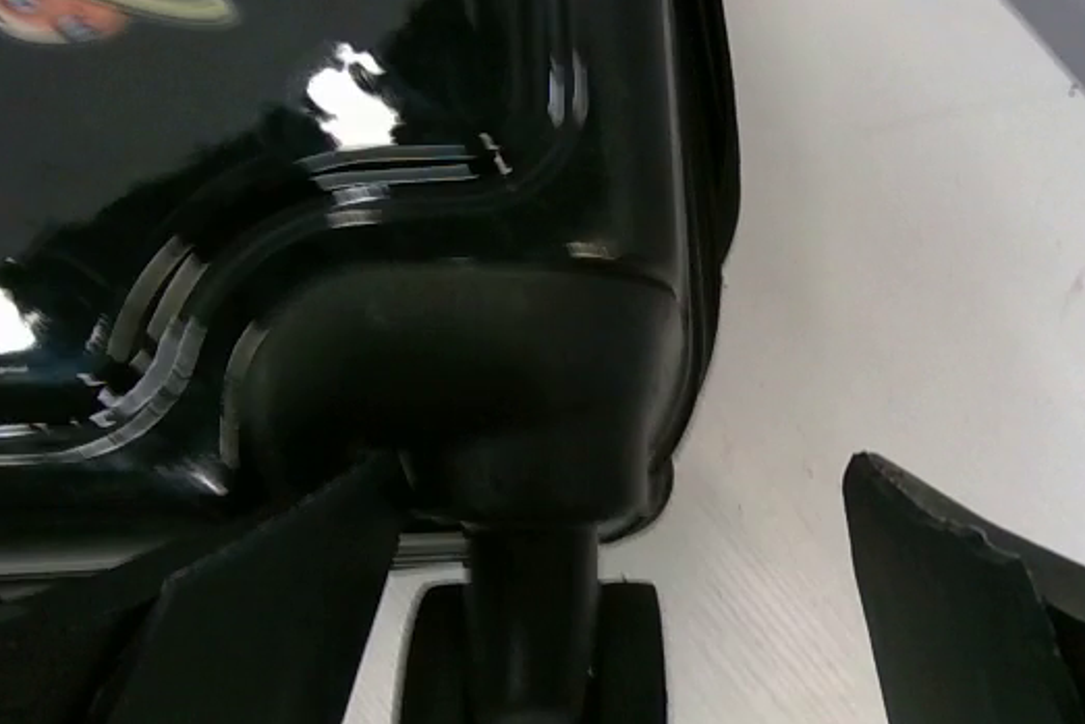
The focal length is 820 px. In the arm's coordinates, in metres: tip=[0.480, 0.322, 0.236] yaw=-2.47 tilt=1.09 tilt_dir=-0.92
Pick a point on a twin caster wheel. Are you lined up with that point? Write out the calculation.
Twin caster wheel: at (532, 716)
Going straight down, the gripper lands at: (621, 465)
Error right in the image ≈ -0.014 m
Error up in the image ≈ -0.042 m
Image right, in the arm's axes = (cos(yaw), sin(yaw)) = (cos(-2.47), sin(-2.47)) = (-0.783, -0.622)
Image up, in the arm's axes = (-sin(yaw), cos(yaw)) = (0.622, -0.783)
Move = error right × image right + error up × image up = -0.014 × (-0.783, -0.622) + (-0.042) × (0.622, -0.783) = (-0.015, 0.042) m
Goal = tip + move = (0.480, 0.322) + (-0.015, 0.042) = (0.465, 0.364) m
Distance to move = √((-0.015)² + 0.042²) = 0.045 m
Lined up (within 0.02 m)? 0.045 ≥ 0.02, so no
